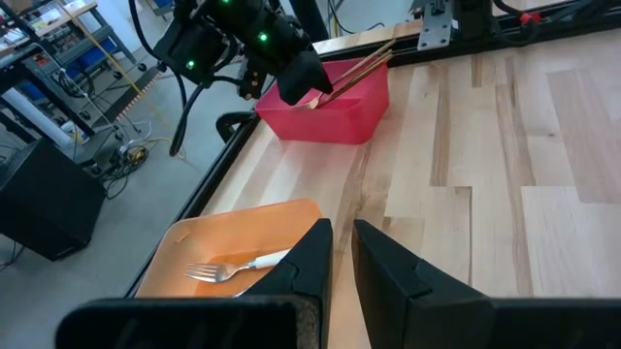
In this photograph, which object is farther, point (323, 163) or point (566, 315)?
point (323, 163)

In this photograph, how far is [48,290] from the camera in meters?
1.860

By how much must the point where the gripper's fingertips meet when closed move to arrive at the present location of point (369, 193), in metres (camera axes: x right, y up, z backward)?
(0.057, 0.000, -0.267)

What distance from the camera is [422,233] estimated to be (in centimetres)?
31.6

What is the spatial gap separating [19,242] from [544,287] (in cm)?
253.6

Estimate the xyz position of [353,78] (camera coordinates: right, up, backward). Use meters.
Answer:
(0.060, 0.148, -0.468)

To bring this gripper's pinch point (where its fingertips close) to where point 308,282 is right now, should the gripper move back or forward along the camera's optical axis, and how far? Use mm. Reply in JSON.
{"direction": "back", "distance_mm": 47}

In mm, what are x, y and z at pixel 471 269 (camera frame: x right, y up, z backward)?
(138, -81, -274)

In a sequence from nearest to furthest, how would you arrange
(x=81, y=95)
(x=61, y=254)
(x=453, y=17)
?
(x=453, y=17)
(x=61, y=254)
(x=81, y=95)

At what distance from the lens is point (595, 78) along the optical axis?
1.226 ft

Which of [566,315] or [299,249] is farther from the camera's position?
[299,249]

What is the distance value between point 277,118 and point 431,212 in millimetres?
268

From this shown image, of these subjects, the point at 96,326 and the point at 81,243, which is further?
the point at 81,243

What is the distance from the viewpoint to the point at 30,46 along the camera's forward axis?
95.30 inches

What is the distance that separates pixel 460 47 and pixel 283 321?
568 mm

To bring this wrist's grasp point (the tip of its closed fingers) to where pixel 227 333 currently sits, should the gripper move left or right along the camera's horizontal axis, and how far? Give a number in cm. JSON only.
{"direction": "left", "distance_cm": 2.0}

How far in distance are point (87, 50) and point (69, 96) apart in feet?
3.190

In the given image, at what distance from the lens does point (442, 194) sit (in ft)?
1.107

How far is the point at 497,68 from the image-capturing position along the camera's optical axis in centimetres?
45.1

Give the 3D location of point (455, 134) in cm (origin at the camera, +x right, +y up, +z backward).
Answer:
(17.8, 5.4, -39.2)

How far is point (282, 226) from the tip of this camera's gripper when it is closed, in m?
0.232

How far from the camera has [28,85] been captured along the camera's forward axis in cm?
301.7

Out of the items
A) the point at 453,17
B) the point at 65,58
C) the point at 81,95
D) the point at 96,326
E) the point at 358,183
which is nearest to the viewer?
the point at 96,326

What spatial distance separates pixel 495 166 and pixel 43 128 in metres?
3.762

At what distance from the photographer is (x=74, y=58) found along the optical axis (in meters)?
3.381

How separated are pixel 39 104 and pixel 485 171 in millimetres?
4160

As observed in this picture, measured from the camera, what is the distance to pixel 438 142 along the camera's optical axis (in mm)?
393
